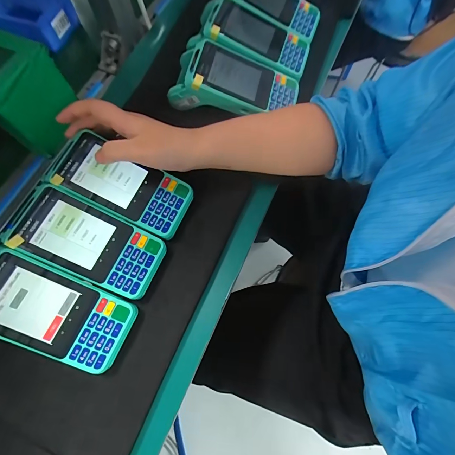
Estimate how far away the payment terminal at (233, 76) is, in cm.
37.8
